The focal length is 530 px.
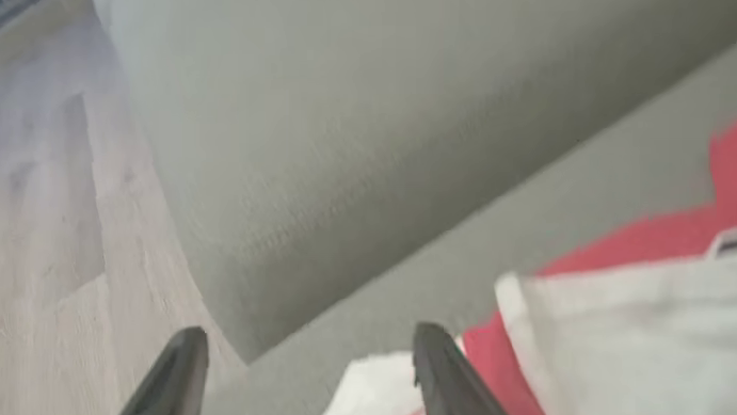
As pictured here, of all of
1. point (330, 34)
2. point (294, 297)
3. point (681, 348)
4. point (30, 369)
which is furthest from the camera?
point (30, 369)

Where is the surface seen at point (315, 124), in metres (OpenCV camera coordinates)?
(-0.048, -0.072, 0.462)

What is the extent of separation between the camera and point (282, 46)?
0.582m

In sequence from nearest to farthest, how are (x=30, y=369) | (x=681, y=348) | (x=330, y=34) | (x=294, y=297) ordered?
(x=681, y=348) → (x=294, y=297) → (x=330, y=34) → (x=30, y=369)

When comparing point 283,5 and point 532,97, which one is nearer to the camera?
point 532,97

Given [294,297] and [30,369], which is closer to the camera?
[294,297]

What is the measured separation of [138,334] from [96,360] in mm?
87

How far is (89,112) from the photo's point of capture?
1609mm

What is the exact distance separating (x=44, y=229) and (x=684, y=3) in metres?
1.297

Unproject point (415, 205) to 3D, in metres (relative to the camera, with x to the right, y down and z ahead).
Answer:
(0.036, -0.001, 0.435)

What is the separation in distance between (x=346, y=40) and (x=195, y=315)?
1.739 feet

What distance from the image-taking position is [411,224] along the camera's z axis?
1.424 feet

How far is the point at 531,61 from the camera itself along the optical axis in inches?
18.05

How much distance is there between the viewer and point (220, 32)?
0.676 metres

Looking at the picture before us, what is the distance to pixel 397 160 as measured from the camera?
1.425 feet

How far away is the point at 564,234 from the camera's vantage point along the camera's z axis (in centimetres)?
25.8

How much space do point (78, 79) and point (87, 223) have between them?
3.283ft

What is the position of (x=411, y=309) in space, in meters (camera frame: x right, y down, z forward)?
(0.020, 0.051, 0.258)

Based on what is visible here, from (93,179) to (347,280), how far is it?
111.3cm

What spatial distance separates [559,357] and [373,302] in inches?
4.74

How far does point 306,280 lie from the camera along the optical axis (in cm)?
42.2

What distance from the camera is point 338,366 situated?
9.73 inches

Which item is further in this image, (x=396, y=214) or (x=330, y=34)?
(x=330, y=34)
